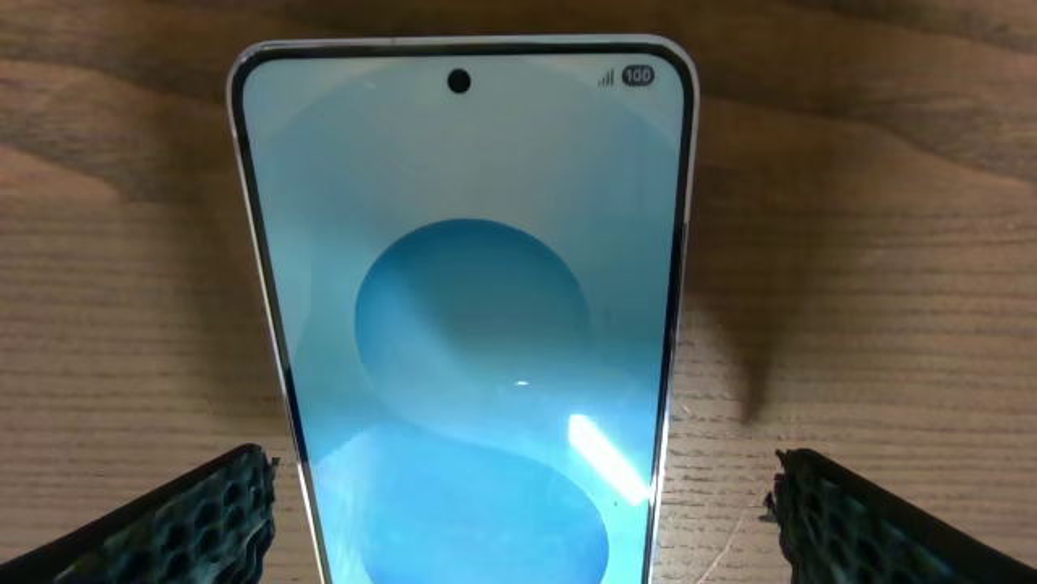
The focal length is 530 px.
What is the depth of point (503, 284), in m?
0.087
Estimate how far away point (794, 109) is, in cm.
8.5
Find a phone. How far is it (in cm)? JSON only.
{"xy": [465, 164], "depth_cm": 8.1}
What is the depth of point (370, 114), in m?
0.079
